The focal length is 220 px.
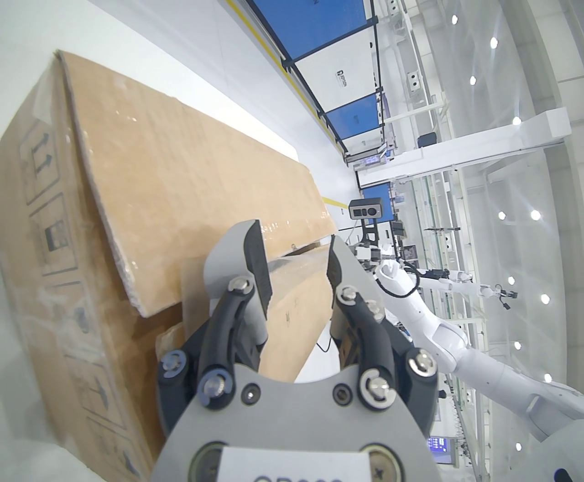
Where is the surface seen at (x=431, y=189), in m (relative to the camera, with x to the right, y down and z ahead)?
(4.072, -1.575, 6.576)

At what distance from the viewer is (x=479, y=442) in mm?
5328

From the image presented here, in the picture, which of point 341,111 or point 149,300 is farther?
point 341,111

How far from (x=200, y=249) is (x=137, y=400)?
7.3 centimetres

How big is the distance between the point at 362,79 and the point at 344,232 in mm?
2223

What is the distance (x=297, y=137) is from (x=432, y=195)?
5638 millimetres

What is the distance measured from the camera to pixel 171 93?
0.33m

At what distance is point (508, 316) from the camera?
5.59m

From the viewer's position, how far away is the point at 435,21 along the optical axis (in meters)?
5.18

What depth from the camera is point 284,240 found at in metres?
0.21

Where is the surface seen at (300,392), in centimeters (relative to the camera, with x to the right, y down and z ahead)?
(0.1, 4.3, 6.1)

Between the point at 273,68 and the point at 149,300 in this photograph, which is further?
the point at 273,68

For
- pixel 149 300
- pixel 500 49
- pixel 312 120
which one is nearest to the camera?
pixel 149 300

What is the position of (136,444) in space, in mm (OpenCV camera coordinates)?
(-72, 91, 89)

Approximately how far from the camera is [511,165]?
5267mm

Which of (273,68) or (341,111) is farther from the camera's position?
(341,111)

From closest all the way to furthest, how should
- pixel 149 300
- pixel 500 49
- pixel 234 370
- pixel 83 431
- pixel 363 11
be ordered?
pixel 234 370 < pixel 149 300 < pixel 83 431 < pixel 363 11 < pixel 500 49

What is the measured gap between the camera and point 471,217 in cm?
617.2

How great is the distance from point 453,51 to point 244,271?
27.100 ft

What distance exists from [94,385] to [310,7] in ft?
9.66

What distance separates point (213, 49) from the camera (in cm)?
144.3

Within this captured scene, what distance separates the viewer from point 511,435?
16.667ft

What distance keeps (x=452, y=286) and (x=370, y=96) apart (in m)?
3.21
